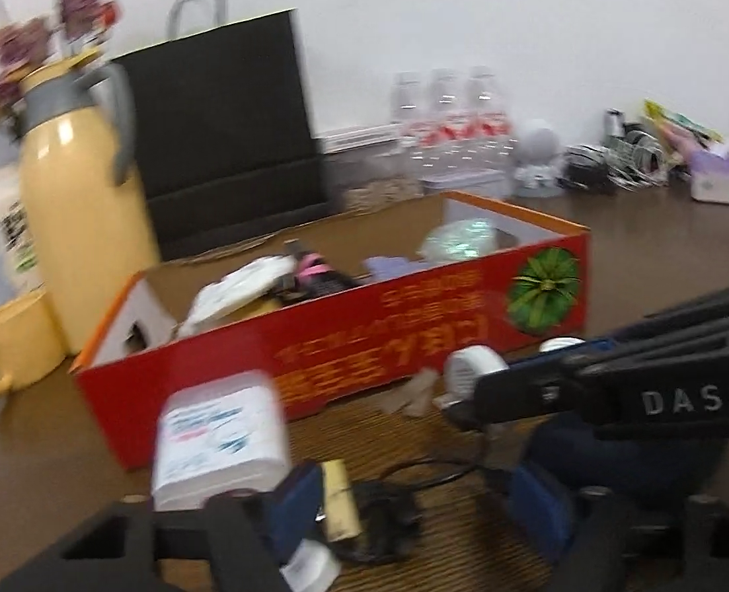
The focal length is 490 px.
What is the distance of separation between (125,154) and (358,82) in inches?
15.73

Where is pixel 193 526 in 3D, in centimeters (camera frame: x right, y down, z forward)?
(-3.5, 4.4, 8.5)

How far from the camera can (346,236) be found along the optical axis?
1.605 ft

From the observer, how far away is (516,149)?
0.750 metres

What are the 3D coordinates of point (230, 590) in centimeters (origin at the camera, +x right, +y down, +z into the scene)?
(-2.1, 4.3, 6.3)

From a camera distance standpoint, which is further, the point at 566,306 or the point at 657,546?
the point at 566,306

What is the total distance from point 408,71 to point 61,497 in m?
0.715

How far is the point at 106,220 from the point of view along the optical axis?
449 millimetres

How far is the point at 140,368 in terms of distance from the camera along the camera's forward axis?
0.243 meters

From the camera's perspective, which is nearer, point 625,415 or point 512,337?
point 625,415

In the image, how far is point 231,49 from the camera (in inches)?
21.91

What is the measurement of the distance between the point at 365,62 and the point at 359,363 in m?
0.582

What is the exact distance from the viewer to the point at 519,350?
0.308 m

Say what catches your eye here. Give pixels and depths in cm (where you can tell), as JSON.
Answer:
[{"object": "small yellow block", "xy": [339, 497], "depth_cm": 17.8}, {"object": "disc", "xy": [468, 369], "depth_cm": 19.5}, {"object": "wooden table", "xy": [58, 488], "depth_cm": 25.8}, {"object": "coiled black cable", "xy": [385, 524]}]

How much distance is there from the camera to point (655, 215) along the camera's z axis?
57.5 centimetres

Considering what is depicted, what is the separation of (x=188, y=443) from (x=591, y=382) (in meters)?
0.171

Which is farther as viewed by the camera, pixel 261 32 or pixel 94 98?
pixel 261 32

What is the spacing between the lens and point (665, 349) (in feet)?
0.340
